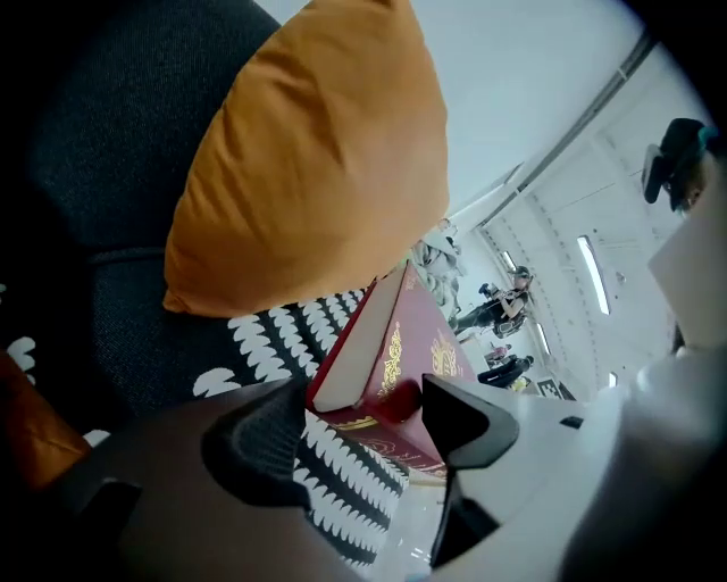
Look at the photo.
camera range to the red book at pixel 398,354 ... 9 centimetres
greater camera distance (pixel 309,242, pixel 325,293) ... Pixel 325,293
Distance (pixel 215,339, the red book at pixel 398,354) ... 19 centimetres
